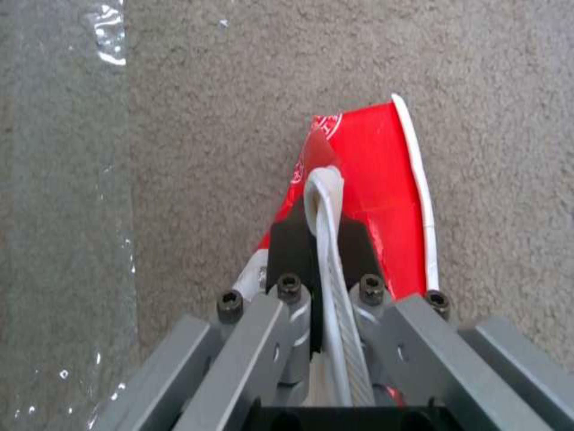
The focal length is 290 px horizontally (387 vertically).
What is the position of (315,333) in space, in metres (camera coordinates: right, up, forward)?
(0.010, -0.031, 0.102)

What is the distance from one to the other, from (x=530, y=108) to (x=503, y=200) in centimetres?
4.5

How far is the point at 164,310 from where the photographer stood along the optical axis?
12.4 centimetres

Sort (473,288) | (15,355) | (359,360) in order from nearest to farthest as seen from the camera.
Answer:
1. (359,360)
2. (15,355)
3. (473,288)

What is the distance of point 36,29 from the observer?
0.421 feet

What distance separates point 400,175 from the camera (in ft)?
0.476

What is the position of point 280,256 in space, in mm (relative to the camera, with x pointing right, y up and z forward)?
(-2, -11, 108)

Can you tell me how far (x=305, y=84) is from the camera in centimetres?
14.7

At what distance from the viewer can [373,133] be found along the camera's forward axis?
0.146 metres

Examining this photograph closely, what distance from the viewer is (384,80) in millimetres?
152

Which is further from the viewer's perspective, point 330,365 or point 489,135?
point 489,135

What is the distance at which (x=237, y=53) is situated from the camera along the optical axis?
0.144 metres

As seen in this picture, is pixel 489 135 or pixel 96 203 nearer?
pixel 96 203

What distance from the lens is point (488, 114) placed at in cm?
15.6

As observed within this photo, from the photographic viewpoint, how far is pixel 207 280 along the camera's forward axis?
0.128 m

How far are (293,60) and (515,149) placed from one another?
0.124 meters

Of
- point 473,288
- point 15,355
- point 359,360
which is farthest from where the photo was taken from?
point 473,288

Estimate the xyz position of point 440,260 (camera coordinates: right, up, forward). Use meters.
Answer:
(0.076, -0.017, 0.143)

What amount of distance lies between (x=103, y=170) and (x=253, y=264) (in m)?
0.072

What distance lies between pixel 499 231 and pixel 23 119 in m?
0.224

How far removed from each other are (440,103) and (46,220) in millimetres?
189

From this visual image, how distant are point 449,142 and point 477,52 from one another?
0.046 metres
